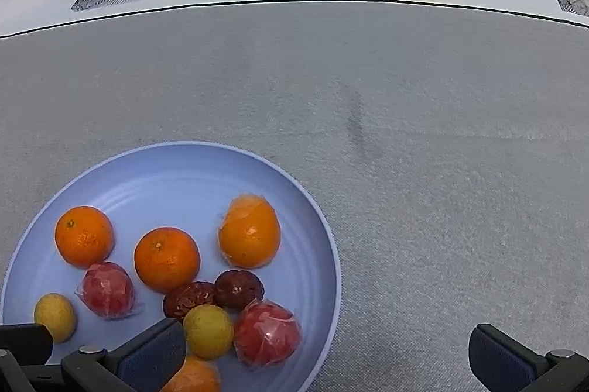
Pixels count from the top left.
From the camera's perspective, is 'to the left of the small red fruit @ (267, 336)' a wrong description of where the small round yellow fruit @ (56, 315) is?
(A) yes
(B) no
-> (B) no
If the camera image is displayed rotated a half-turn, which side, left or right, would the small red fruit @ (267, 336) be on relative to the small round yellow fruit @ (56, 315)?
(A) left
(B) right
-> (A) left
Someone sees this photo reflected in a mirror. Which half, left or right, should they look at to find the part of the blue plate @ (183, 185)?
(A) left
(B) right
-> (B) right
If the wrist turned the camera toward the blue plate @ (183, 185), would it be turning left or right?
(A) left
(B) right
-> (A) left
